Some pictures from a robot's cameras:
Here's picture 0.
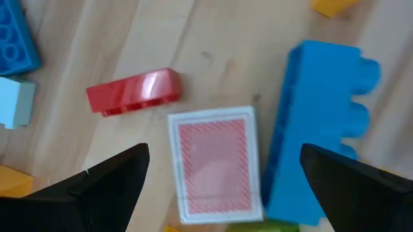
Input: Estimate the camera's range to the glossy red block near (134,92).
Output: 152mm
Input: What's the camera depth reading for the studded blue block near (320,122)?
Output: 146mm
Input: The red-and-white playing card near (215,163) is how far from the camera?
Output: 167mm
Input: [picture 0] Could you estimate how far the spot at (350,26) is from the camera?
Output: 165mm
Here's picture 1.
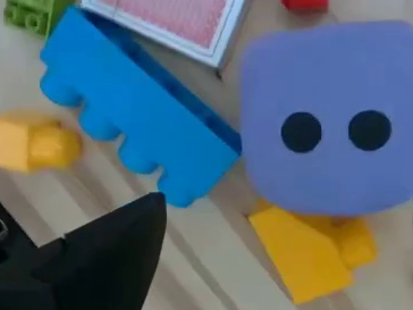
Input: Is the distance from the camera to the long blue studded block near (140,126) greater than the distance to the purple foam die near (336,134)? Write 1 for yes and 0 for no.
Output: 1
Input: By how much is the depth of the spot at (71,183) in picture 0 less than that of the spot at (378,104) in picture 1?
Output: 75mm
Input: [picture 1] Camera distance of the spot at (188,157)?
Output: 219mm
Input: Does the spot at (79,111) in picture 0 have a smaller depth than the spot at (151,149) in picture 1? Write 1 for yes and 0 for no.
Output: 1
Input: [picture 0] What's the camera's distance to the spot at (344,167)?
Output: 77mm
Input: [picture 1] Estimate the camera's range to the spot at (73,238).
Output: 80mm
